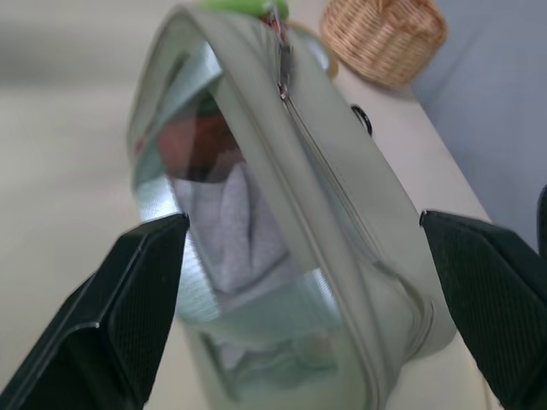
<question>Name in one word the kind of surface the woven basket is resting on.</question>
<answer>Table</answer>
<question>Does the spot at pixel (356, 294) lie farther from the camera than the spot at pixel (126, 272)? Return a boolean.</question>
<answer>true</answer>
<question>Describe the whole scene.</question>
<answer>A grey-green zippered bag with clear window panels lies on a pale surface, with grey fabric and something reddish-brown visible inside. Two black gripper fingers reach in from either side of it. A woven basket and part of a bright green object are near the top of the view.</answer>
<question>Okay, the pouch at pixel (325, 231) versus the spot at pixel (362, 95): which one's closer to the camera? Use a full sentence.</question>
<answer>Of the pouch at pixel (325, 231) and the spot at pixel (362, 95), the lower depth value goes to the pouch at pixel (325, 231).</answer>
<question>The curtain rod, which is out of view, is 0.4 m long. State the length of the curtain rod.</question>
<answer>The curtain rod is 0.4 m long.</answer>
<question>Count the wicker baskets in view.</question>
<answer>There is one wicker basket.</answer>
